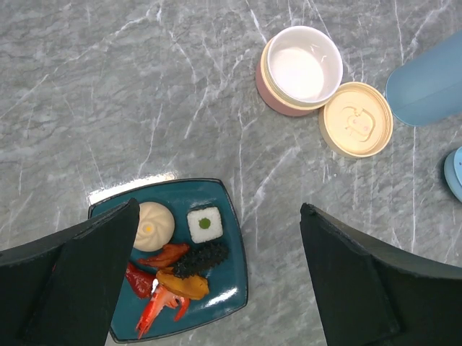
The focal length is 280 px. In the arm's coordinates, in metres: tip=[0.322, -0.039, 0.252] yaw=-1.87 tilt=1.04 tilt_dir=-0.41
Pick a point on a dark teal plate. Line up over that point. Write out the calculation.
Dark teal plate: at (182, 196)
Spot straight below the gripper: (195, 213)
Gap right in the image ~ -0.017 m
Gap up in the image ~ 0.021 m
Image right, in the arm's axes = (cos(yaw), sin(yaw)) = (cos(-1.87), sin(-1.87)) = (-0.295, -0.956)
Image up, in the arm's axes = (-sin(yaw), cos(yaw)) = (0.956, -0.295)
Move = gap right * image right + gap up * image up = -0.017 * (-0.295, -0.956) + 0.021 * (0.956, -0.295) = (0.025, 0.010) m
Target = tip + move = (0.322, -0.039) + (0.025, 0.010) = (0.347, -0.029) m
Length of the move = sqrt(0.025**2 + 0.010**2) = 0.027 m
Lined up to begin with (within 0.02 m)? 0.027 >= 0.02, so no
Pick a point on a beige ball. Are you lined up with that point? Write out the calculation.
Beige ball: at (156, 226)
Spot straight below the gripper: (195, 213)
Gap right in the image ~ -0.046 m
Gap up in the image ~ -0.017 m
Image right, in the arm's axes = (cos(yaw), sin(yaw)) = (cos(-1.87), sin(-1.87)) = (-0.295, -0.956)
Image up, in the arm's axes = (-sin(yaw), cos(yaw)) = (0.956, -0.295)
Move = gap right * image right + gap up * image up = -0.046 * (-0.295, -0.956) + (-0.017) * (0.956, -0.295) = (-0.003, 0.049) m
Target = tip + move = (0.322, -0.039) + (-0.003, 0.049) = (0.319, 0.010) m
Length of the move = sqrt((-0.003)**2 + 0.049**2) = 0.049 m
Lined up (within 0.02 m)? 0.049 >= 0.02, so no
